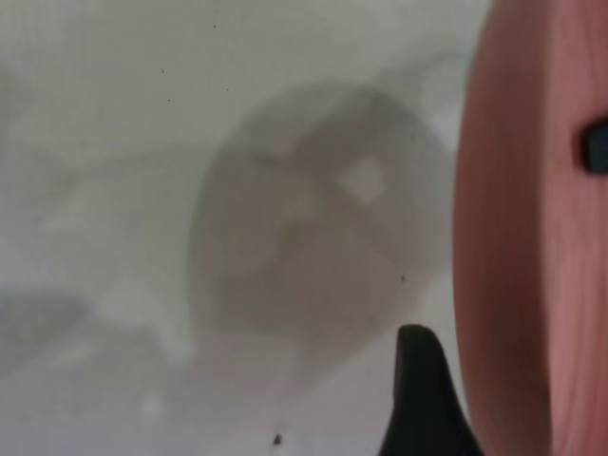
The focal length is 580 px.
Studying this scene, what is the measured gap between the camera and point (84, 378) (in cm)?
23.7

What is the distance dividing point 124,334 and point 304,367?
0.089m

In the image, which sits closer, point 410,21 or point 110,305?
point 110,305

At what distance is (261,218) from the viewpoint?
29.2 cm

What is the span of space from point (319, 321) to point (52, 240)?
0.430 ft

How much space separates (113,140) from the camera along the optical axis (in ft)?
0.854

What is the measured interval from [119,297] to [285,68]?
5.87 inches

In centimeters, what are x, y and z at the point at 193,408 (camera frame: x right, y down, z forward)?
(-5.1, 7.7, 25.7)

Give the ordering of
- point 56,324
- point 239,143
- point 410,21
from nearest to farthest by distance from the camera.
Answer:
point 56,324
point 239,143
point 410,21

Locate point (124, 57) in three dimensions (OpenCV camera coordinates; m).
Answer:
(-0.085, -0.082, 0.270)

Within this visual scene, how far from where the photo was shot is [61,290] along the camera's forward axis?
23.9 cm

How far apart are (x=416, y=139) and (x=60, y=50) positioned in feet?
0.656

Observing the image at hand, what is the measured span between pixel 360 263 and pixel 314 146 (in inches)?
2.69

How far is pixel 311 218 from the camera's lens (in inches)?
12.05

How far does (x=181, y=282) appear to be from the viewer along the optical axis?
0.265m

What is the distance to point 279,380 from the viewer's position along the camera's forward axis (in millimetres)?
281

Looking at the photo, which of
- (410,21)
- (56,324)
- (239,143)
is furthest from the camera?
(410,21)

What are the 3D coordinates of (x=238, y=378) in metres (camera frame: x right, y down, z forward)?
(-0.033, 0.067, 0.271)

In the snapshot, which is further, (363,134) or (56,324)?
(363,134)

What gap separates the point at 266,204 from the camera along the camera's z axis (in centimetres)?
29.4

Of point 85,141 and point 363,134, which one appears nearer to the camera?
point 85,141

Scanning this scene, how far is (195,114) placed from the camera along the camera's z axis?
283 millimetres

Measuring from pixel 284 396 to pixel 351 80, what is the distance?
179 millimetres
